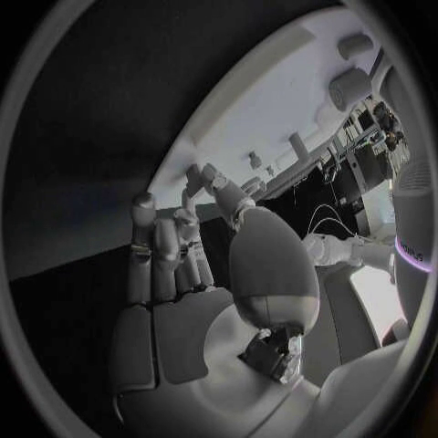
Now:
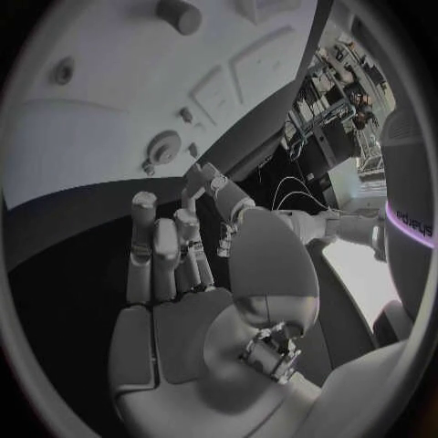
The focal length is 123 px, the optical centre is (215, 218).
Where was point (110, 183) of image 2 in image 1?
[210, 204]
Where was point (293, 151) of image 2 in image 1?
[328, 175]
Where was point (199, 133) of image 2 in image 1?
[269, 176]
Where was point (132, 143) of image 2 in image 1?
[238, 184]
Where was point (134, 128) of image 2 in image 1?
[244, 176]
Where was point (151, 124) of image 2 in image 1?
[252, 174]
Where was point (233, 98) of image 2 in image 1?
[295, 157]
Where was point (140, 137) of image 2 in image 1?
[243, 180]
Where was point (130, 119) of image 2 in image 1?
[246, 172]
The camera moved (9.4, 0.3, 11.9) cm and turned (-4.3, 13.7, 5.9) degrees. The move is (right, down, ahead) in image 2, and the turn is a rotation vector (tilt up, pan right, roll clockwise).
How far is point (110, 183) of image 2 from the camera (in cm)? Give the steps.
Same point in image 1: (210, 204)
Lens distortion: too large to triangulate
Depth ~ 16.1 cm
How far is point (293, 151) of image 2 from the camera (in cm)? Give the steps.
Same point in image 1: (328, 175)
Lens distortion: too large to triangulate
Depth ~ 105.2 cm
